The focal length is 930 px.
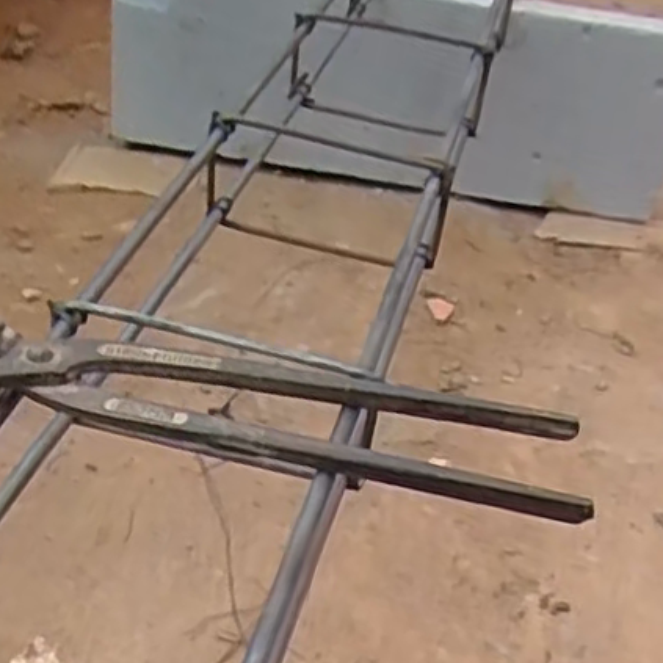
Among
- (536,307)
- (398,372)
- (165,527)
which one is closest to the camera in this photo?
(165,527)

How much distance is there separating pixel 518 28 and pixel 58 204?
1.658ft

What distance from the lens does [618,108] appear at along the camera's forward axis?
100.2 centimetres

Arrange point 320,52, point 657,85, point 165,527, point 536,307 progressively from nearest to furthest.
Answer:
point 165,527
point 320,52
point 536,307
point 657,85

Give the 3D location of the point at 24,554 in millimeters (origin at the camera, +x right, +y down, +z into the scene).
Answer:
(-206, 150, 620)

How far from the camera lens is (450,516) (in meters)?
0.682

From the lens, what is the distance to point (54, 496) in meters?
0.660

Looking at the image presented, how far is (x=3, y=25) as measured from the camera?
55.33 inches

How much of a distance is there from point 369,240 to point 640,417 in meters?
0.336

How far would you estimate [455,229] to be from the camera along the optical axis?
3.311ft

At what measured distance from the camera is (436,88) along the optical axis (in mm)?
710

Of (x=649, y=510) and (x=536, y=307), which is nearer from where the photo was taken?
(x=649, y=510)

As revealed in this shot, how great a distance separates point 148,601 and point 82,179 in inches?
22.85

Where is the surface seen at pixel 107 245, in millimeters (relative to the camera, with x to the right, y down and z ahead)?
(-223, -85, 932)

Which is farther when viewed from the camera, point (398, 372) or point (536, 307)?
point (536, 307)

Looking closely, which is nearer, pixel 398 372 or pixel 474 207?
pixel 398 372

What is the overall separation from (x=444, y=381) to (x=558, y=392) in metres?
0.096

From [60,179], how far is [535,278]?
0.531 metres

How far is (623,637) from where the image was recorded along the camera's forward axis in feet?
1.996

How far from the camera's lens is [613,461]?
2.377 ft

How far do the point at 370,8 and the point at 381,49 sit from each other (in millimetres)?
271

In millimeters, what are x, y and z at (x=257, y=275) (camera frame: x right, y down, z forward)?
(-72, -55, 919)

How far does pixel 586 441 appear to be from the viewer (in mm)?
733
